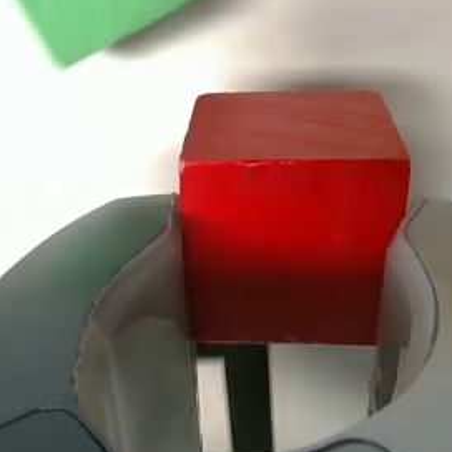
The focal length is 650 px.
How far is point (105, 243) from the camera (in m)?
0.105
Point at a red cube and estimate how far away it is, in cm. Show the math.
Position in the image: (293, 216)
Edge pixels: (180, 224), (404, 217)
Size in the image = sqrt((404 - 180)**2 + (224 - 217)**2) = 224 px
True size ~ 3.8 cm
Distance from the camera = focal length * true size / size in the image = 650 * 3.8 / 224 = 11.0 cm
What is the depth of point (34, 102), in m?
0.206
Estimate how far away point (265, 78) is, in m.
0.195
